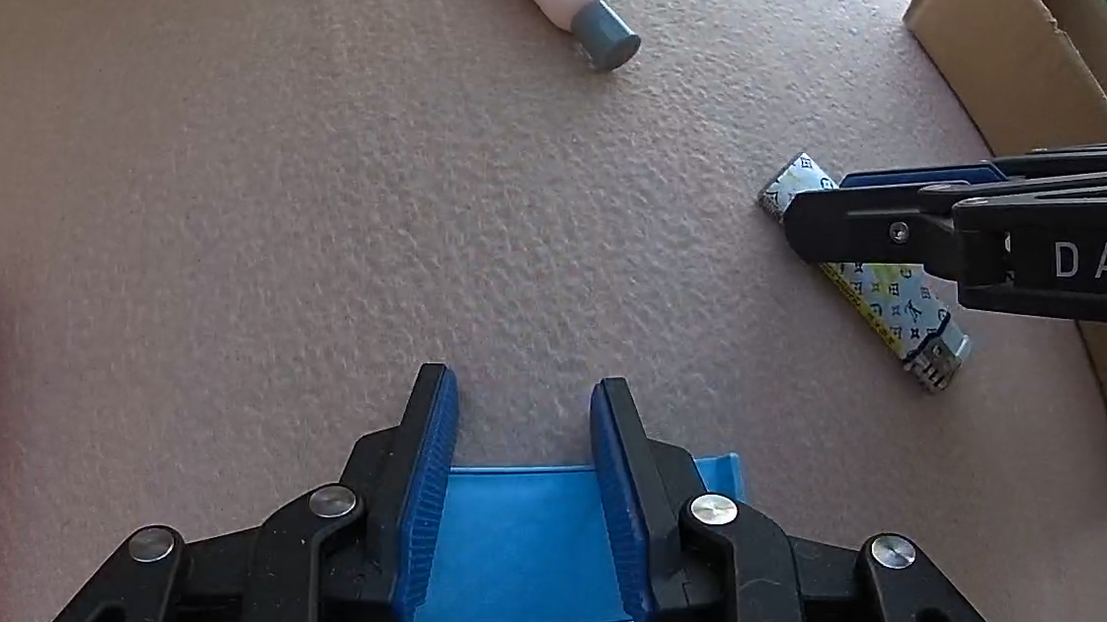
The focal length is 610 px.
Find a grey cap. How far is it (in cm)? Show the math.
Pixel: (599, 31)
Endpoints: (579, 11), (626, 61)
Span in pixels = √((626 − 579)² + (61 − 11)²) = 69 px
Physical span ≈ 2.1 cm
Depth = focal length × physical span ÷ span in pixels = 610 × 2.1 ÷ 69 = 18.6 cm
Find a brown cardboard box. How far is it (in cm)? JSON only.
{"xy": [1027, 27], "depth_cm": 17.0}
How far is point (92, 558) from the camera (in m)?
0.09
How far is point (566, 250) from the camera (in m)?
0.15
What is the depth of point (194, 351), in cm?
12.1
